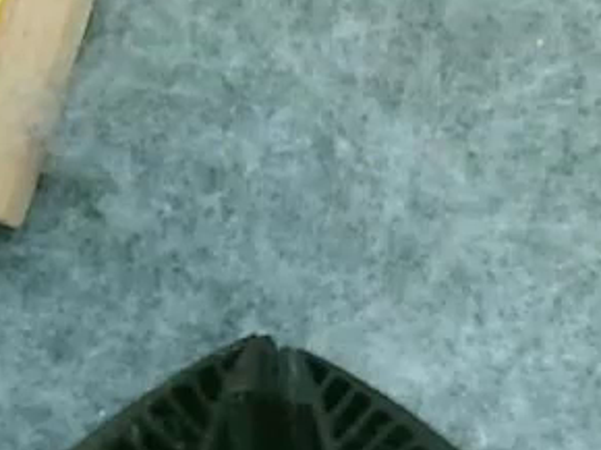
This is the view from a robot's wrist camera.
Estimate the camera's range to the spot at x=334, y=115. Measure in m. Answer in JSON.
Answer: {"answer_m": 0.139}
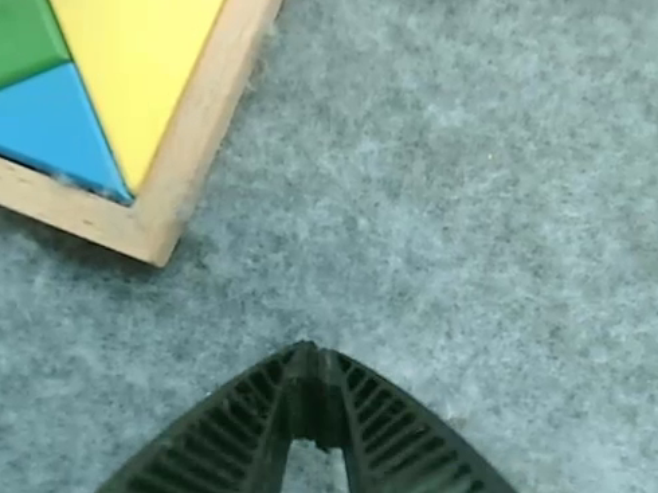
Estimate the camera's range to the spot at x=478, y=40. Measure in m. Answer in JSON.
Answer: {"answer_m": 0.146}
